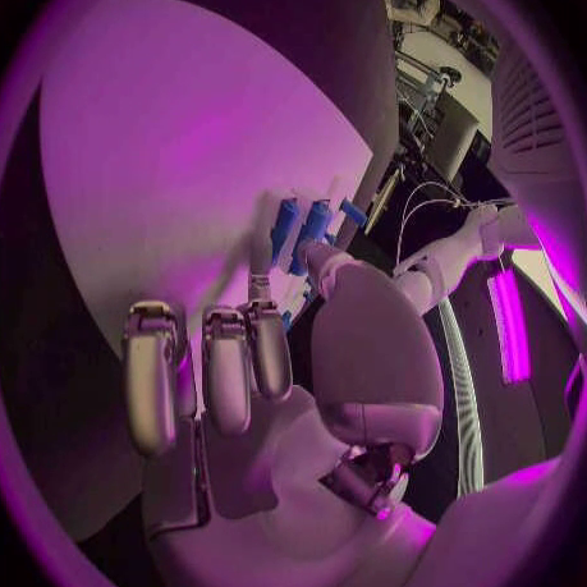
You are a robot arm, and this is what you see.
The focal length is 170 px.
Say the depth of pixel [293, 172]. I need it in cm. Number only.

11.9

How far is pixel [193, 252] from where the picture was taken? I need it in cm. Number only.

8.4

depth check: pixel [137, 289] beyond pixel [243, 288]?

No

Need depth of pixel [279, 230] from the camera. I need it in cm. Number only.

11.7

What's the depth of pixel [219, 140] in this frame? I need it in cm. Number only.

6.1

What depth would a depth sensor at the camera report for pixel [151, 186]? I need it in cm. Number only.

4.7

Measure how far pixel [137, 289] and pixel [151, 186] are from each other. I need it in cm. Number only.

4.1

